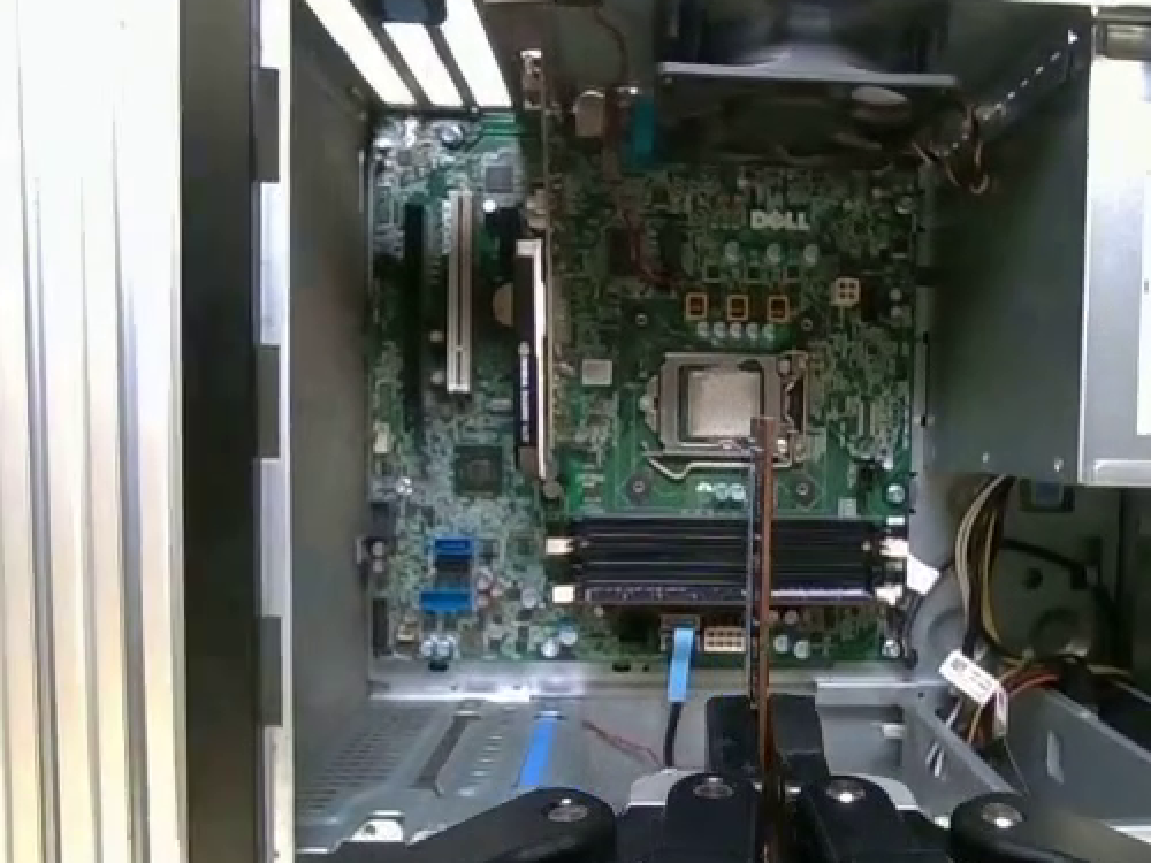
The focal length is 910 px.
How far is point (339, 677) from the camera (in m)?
0.364
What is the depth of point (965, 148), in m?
0.361
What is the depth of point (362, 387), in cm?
39.9
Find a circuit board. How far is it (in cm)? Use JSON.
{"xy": [719, 293], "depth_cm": 41.1}
